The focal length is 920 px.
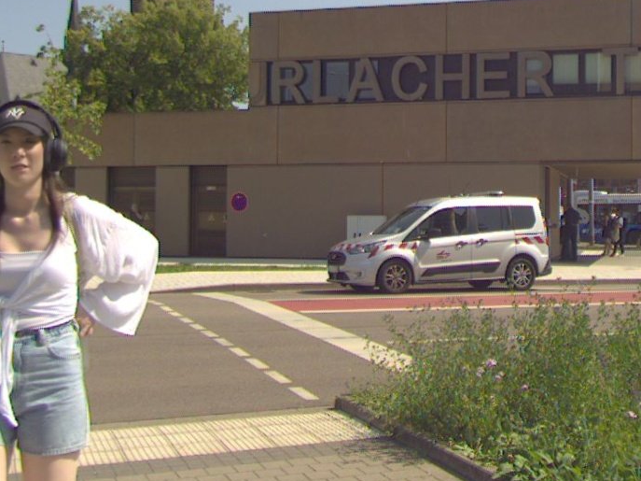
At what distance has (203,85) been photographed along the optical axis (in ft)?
260

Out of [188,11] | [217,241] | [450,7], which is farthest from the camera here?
[188,11]

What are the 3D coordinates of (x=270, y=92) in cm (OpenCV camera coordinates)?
(-152, -445, 2906)

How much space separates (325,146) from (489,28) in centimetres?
610

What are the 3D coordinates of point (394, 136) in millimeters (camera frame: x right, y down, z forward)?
(2274, -3022, 27687)

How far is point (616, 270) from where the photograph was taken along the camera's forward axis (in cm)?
2106

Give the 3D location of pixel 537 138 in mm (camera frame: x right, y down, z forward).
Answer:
(6366, -2855, 26244)

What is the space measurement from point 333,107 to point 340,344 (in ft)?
63.2

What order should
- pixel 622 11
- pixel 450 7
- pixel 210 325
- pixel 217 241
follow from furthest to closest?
pixel 217 241 → pixel 450 7 → pixel 622 11 → pixel 210 325

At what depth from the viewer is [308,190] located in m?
28.8

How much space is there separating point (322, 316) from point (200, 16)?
230 ft

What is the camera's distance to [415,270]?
664 inches

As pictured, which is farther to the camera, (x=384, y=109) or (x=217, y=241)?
(x=217, y=241)

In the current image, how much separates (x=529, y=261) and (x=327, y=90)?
40.6 ft

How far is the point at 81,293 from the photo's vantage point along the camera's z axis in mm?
2937

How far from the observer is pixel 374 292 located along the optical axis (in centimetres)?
1622

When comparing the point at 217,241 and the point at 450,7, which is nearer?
the point at 450,7

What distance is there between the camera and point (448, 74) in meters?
27.3

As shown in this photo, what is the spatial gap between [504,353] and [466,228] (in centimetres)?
1001

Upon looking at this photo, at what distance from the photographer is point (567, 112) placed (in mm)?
25889

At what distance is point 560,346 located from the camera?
579 cm

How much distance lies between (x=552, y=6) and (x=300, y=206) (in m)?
9.66

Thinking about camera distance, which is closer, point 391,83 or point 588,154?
point 588,154
